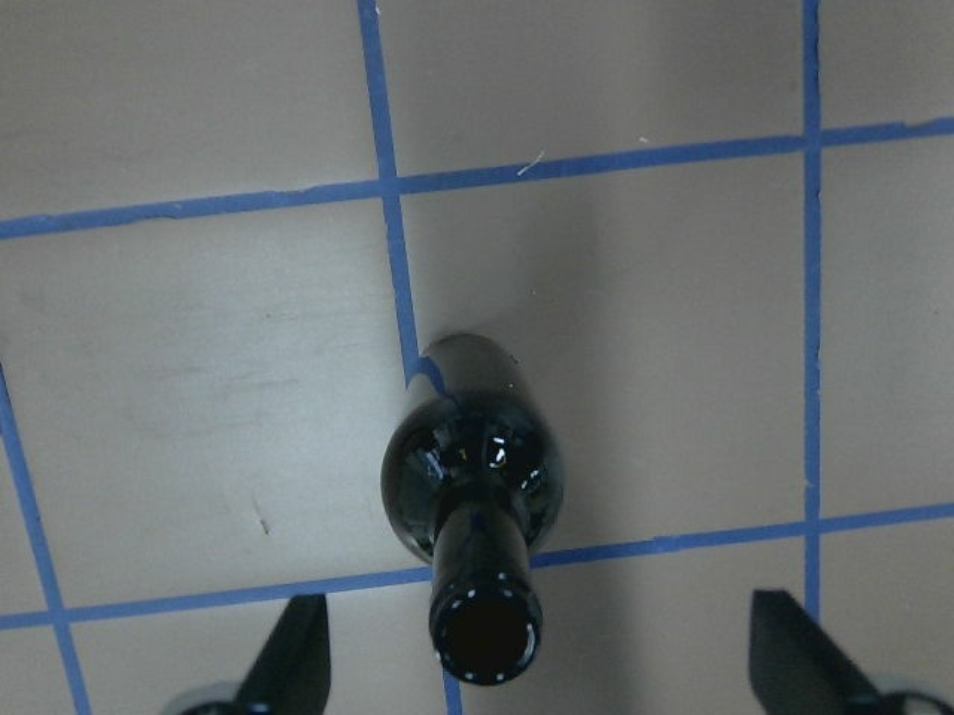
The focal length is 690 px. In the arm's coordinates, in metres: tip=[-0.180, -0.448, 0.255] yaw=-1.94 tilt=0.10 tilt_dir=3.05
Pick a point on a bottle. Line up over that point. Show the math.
Bottle: at (471, 472)
Where the gripper would land: (526, 562)
Gap right in the picture ≈ -0.014 m
Gap up in the picture ≈ 0.002 m
Picture right, in the arm's axes = (cos(yaw), sin(yaw)) = (cos(-1.94), sin(-1.94)) = (-0.361, -0.933)
Picture up, in the arm's axes = (-sin(yaw), cos(yaw)) = (0.933, -0.361)
Move = gap right * picture right + gap up * picture up = -0.014 * (-0.361, -0.933) + 0.002 * (0.933, -0.361) = (0.007, 0.012) m
Goal = tip + move = (-0.180, -0.448) + (0.007, 0.012) = (-0.173, -0.436) m
Distance to move = sqrt(0.007^2 + 0.012^2) = 0.014 m
Lined up to begin with (within 0.02 m)? 0.014 < 0.02, so yes
